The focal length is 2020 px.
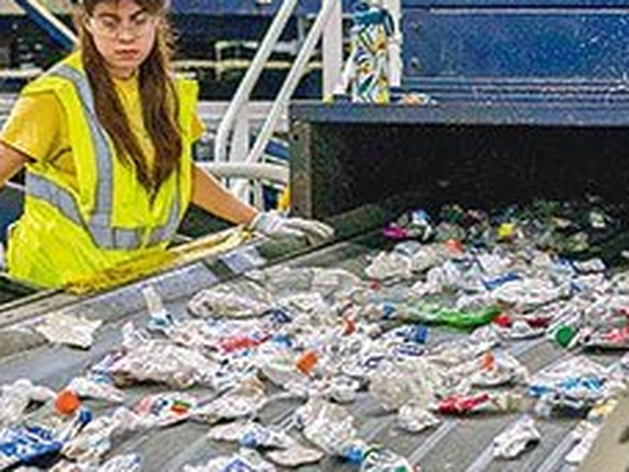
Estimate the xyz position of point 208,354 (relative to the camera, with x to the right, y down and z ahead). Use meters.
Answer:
(-0.21, 0.24, 4.12)

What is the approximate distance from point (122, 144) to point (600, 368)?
4.56 ft

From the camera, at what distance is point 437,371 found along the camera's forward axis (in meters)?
3.92

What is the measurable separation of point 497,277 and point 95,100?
1.06m

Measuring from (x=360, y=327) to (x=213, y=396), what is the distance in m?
0.66

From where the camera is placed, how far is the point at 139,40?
189 inches

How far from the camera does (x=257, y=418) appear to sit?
12.1 feet

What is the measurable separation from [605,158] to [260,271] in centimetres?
155

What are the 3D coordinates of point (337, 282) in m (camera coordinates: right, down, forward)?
(0.06, 0.11, 4.81)

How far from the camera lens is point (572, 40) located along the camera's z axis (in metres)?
5.50

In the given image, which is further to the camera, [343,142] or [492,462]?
[343,142]

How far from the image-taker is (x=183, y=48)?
16.0 metres

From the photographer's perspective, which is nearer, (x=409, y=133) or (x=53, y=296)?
(x=53, y=296)

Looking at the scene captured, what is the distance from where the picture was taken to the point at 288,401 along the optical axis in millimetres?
3786

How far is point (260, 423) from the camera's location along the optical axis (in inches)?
144

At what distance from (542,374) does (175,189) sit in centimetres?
139

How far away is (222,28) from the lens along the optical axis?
15233 mm

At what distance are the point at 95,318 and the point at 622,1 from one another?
1.89 meters

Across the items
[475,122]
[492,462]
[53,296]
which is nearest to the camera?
[492,462]

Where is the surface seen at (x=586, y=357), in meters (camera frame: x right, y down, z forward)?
(0.57, 0.25, 4.17)

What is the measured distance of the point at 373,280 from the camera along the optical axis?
4951 mm

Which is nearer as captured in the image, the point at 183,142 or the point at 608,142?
the point at 183,142

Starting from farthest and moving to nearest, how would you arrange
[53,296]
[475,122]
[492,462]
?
[475,122]
[53,296]
[492,462]
